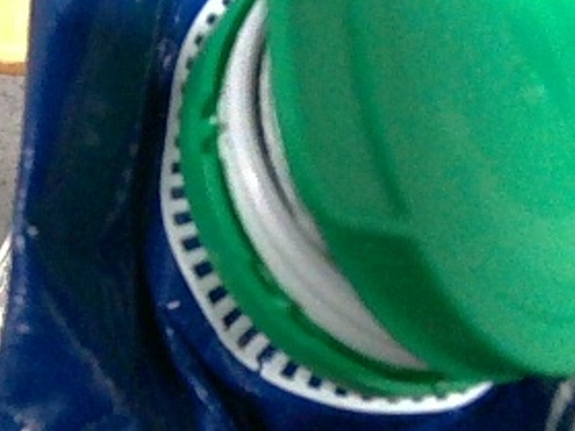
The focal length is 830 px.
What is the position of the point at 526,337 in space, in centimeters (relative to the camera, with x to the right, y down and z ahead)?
(1.6, 0.8, 5.8)

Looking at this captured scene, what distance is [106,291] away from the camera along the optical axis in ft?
0.21

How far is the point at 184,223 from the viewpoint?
6.6cm

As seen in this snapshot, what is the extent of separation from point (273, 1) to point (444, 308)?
0.02 meters

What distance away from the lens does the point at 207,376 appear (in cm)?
6.8

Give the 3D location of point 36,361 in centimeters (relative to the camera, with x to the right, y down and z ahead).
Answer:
(-1.9, 1.1, 6.0)

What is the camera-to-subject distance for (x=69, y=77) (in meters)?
0.06

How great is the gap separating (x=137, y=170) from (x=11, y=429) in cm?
2.3

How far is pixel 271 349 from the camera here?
2.54 inches

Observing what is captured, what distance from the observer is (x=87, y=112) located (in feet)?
0.20

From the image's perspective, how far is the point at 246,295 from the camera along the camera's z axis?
0.206 feet

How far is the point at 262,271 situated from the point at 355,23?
19 mm

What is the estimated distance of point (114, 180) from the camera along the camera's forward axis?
66 mm

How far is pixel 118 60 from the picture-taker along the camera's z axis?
2.53 inches

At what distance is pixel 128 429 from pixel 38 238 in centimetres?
1.6

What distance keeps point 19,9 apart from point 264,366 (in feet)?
0.83

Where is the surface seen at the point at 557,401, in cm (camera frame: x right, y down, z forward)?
(2.0, 1.4, 6.6)
